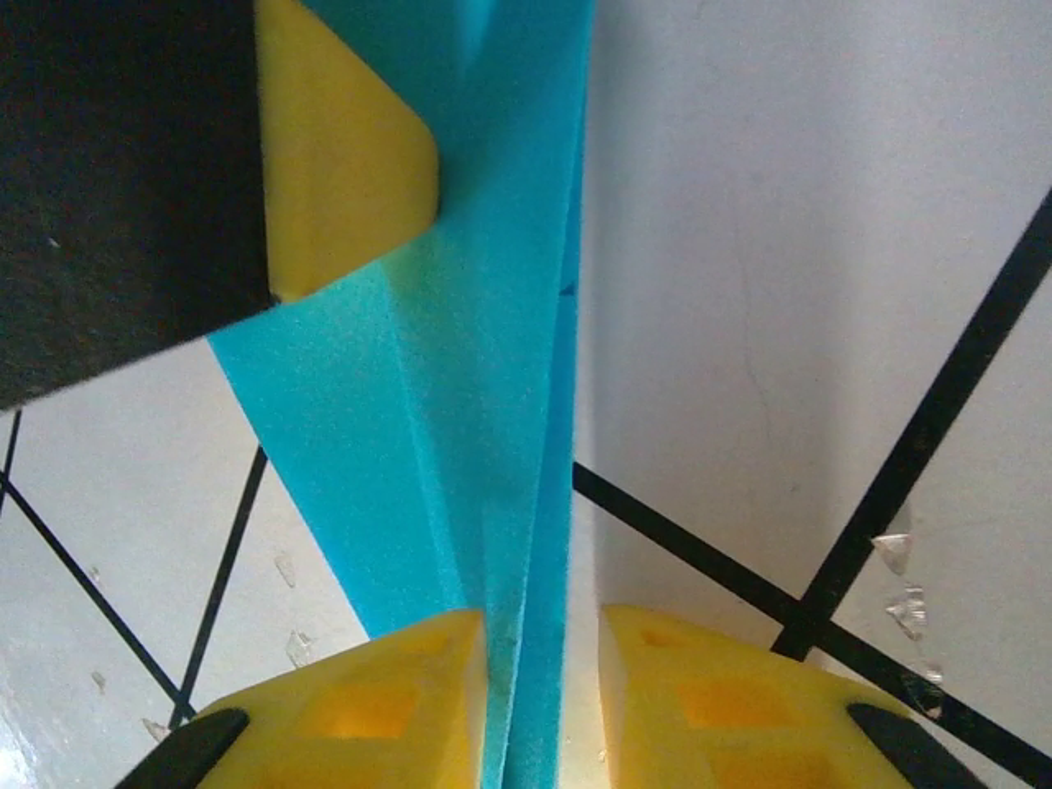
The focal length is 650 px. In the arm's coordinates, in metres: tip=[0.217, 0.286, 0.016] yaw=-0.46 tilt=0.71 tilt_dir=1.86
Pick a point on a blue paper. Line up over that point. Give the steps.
Blue paper: at (406, 395)
Going straight down, the gripper lands at: (555, 631)
Error right in the image ≈ -0.027 m
Error up in the image ≈ 0.037 m
Image right, in the arm's axes = (cos(yaw), sin(yaw)) = (cos(-0.46), sin(-0.46)) = (0.896, -0.444)
Image up, in the arm's axes = (-sin(yaw), cos(yaw)) = (0.444, 0.896)
Move = error right × image right + error up × image up = -0.027 × (0.896, -0.444) + 0.037 × (0.444, 0.896) = (-0.008, 0.045) m
New position = tip + move = (0.217, 0.286) + (-0.008, 0.045) = (0.209, 0.331) m
Length of the move = √((-0.008)² + 0.045²) = 0.046 m
Already lined up (within 0.02 m)? 0.046 ≥ 0.02, so no
